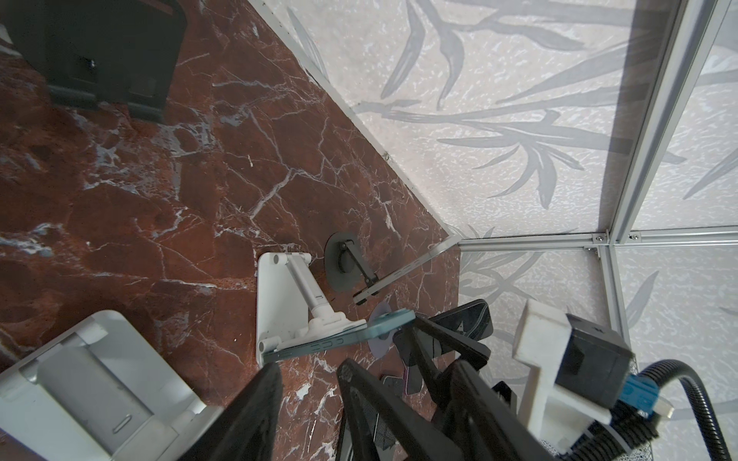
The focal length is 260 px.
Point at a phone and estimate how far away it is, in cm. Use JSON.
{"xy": [338, 339], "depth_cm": 19.3}
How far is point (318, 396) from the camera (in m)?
0.329
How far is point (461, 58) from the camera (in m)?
0.350
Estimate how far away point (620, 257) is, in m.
0.656
